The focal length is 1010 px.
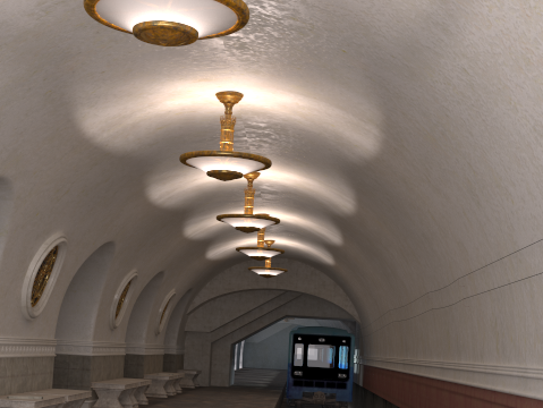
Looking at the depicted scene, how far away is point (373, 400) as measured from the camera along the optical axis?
27.1m

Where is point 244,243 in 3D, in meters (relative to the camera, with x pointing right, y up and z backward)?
(-0.69, -1.00, -25.52)

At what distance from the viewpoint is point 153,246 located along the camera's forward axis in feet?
63.0

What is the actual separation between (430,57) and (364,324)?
21.6 metres

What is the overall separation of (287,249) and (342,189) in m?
12.5

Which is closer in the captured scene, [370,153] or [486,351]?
[486,351]

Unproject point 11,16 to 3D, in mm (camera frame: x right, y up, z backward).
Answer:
(-1937, 1395, -7549)

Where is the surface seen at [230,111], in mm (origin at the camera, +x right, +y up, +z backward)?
(-447, 1001, -11040)

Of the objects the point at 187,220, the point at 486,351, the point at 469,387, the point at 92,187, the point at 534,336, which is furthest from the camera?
the point at 187,220

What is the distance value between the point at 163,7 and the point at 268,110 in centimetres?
583

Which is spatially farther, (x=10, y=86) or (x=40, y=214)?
(x=40, y=214)

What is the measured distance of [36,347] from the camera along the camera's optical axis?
1368cm

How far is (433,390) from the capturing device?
14502 mm

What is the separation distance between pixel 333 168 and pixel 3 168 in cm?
510

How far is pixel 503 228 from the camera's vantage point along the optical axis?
8.68 metres

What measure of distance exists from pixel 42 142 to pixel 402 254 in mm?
6584

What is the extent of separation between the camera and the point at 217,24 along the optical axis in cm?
615

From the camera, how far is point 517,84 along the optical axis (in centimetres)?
652

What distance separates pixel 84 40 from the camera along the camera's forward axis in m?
8.60

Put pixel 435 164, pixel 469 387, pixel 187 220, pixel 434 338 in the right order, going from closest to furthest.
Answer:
pixel 435 164 → pixel 469 387 → pixel 434 338 → pixel 187 220

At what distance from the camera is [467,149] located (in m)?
8.47

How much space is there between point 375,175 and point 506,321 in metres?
3.48

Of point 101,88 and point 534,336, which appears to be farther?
point 101,88
